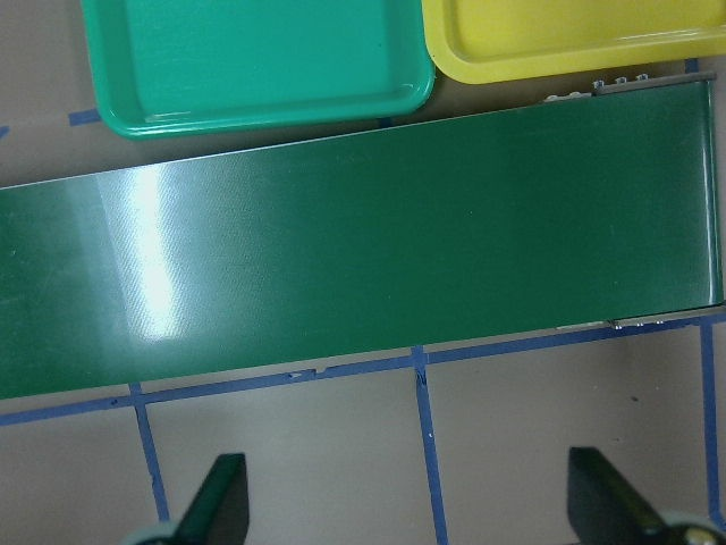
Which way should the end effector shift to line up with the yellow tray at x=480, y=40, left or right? right
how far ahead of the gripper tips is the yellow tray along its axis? 26.6 centimetres
